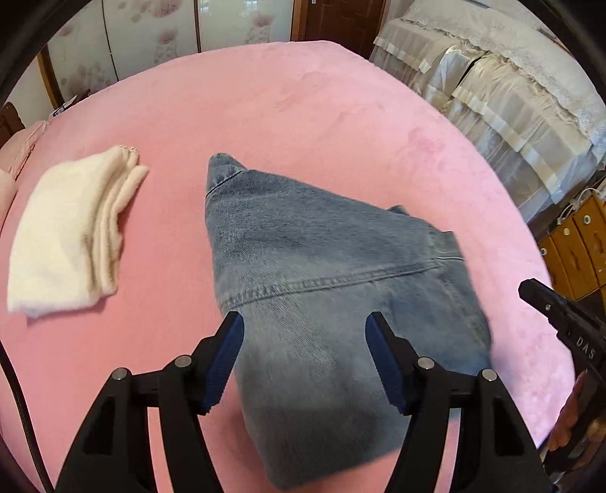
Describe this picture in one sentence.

A black two-fingered gripper is over a pink bed with a folded blue denim garment and a folded cream-white fluffy cloth on it, and a lace-trimmed white cover is at the upper right.

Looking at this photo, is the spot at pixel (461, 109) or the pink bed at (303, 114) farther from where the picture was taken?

The spot at pixel (461, 109)

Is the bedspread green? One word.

Pink.

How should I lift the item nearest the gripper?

Pinch several layers of the folded denim together and lift slowly so it doesn't unfold.

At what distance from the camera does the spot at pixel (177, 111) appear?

42.6 cm

